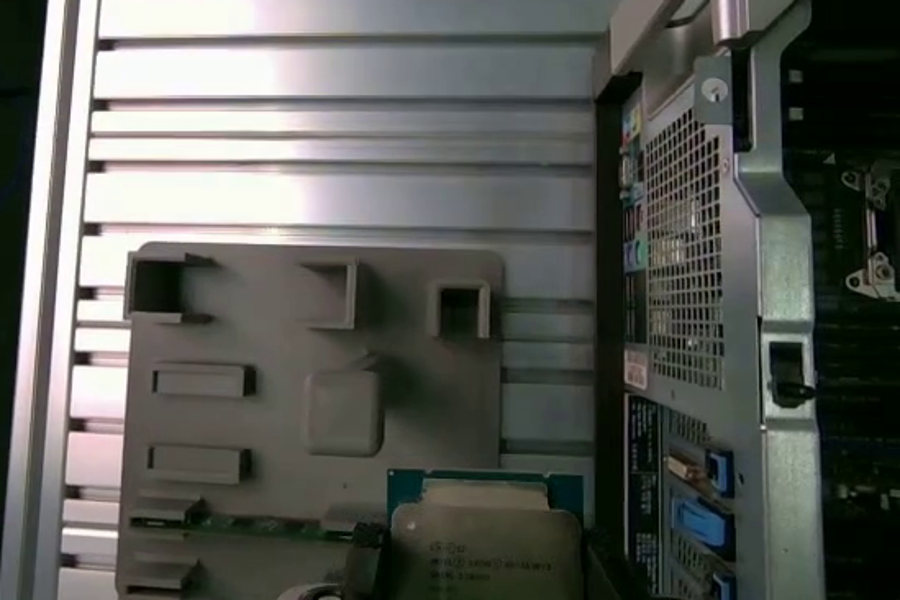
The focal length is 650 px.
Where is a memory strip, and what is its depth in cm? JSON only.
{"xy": [263, 522], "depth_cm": 35.8}
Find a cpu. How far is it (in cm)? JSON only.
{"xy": [484, 571], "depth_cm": 14.1}
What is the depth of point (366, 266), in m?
0.370
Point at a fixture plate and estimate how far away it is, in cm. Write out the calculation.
Position in the image: (272, 340)
Opposite edges: (126, 419), (501, 430)
Apparent size = sqrt((501 - 126)^2 + (430 - 419)^2) = 375 px
Actual size ≈ 21.1 cm
Distance from the camera = focal length * actual size / apparent size = 650 * 21.1 / 375 = 36.6 cm
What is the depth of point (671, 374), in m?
0.267
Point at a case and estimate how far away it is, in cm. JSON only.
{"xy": [712, 258], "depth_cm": 23.2}
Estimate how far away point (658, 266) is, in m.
0.286
